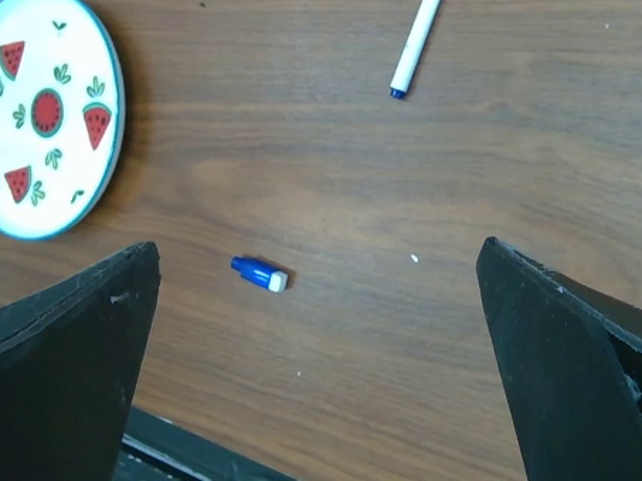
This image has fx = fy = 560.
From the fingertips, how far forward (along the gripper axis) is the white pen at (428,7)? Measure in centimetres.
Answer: 20.1 cm.
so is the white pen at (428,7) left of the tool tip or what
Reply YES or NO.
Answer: NO.
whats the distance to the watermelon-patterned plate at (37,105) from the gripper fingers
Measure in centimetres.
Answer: 40.2 cm.
